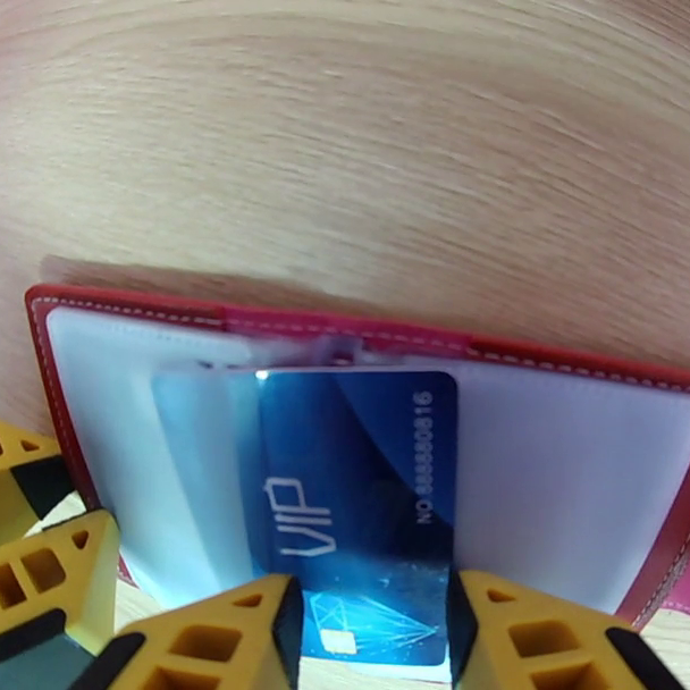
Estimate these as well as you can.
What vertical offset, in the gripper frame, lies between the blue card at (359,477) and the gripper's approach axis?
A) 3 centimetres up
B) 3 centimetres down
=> A
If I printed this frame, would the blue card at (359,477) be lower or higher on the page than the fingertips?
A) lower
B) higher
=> B
